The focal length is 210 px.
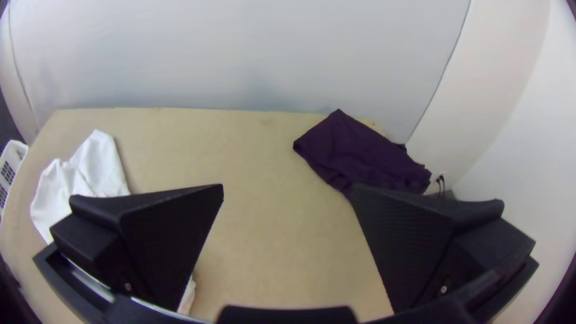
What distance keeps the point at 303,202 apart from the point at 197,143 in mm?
253

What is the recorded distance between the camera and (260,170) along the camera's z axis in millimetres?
388

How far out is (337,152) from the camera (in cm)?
40.3

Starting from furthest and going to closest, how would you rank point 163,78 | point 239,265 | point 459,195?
point 459,195 → point 163,78 → point 239,265

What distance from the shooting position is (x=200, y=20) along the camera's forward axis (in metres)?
0.391

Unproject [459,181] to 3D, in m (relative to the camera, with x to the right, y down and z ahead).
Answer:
(1.361, 0.350, 1.193)

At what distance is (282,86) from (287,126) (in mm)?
127

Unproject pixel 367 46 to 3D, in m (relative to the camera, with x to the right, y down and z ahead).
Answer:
(0.211, -0.244, 0.484)

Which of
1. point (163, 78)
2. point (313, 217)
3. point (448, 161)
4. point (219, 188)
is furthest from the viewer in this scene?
point (448, 161)

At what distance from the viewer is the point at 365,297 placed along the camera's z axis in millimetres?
230

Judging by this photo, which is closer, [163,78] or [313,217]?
[313,217]

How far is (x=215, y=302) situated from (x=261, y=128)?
370 mm

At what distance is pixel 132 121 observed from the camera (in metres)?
0.429

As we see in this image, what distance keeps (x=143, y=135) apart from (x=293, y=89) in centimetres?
41.0

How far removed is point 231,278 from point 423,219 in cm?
28.6

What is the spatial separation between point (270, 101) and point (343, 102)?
0.221m

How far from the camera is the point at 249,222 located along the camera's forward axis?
31.0 centimetres

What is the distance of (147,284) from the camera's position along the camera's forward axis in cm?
4.1

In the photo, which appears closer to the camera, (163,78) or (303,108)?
(163,78)

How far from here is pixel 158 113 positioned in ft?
1.516

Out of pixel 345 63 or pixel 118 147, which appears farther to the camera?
pixel 345 63

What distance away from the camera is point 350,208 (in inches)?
13.72

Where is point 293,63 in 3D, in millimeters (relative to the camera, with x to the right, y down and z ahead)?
(13, -189, 505)
